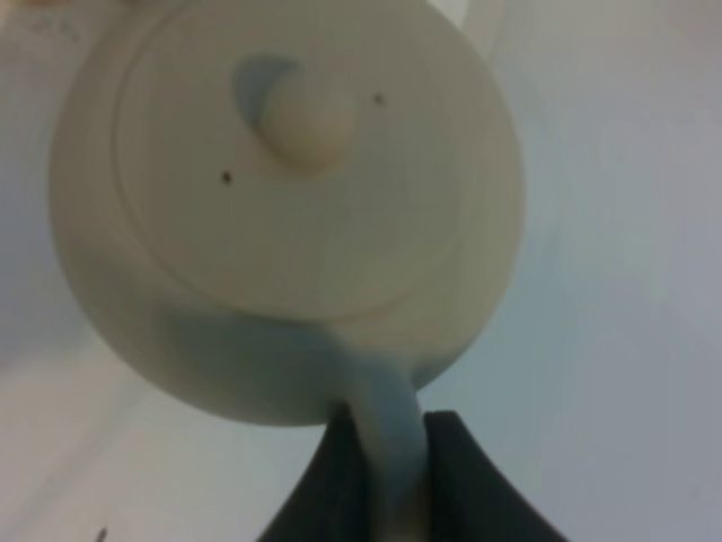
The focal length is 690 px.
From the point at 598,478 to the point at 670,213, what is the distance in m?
0.163

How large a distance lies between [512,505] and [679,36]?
0.350 meters

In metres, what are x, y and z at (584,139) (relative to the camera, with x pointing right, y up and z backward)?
(0.118, 0.071, -0.369)

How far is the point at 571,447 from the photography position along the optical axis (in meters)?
0.414

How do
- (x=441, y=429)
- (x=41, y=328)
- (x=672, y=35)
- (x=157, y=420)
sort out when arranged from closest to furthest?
1. (x=441, y=429)
2. (x=41, y=328)
3. (x=157, y=420)
4. (x=672, y=35)

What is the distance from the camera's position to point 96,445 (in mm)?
265

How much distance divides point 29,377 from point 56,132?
0.083 meters

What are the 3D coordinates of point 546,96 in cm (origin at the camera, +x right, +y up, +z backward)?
(9.5, 9.2, -36.1)

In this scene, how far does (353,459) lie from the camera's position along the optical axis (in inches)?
3.93

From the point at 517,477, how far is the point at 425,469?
0.331 meters

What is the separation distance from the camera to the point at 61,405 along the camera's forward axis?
23.9cm

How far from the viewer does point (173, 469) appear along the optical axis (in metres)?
0.313

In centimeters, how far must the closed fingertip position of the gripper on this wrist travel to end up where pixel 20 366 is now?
14.6

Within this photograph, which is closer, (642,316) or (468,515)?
(468,515)

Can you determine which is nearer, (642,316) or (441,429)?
(441,429)

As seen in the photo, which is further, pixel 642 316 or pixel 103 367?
pixel 642 316

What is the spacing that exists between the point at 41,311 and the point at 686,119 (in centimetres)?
32.9

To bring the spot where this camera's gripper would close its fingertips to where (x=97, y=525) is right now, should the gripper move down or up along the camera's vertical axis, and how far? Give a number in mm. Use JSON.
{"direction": "down", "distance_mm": 74}

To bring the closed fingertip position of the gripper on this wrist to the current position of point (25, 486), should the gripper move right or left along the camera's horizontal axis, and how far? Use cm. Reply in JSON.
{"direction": "left", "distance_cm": 11.9}

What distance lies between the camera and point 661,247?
389mm

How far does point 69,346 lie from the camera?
0.231 m

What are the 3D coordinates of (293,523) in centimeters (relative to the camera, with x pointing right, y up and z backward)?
(-0.8, -3.0, -8.3)

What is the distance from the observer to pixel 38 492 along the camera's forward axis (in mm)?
247

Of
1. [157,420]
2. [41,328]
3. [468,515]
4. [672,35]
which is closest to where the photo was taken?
[468,515]

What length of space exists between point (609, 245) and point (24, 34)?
1.008 feet

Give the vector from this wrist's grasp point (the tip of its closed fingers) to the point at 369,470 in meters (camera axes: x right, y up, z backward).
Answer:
(-0.002, -0.001, 0.014)

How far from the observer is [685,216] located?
38.6cm
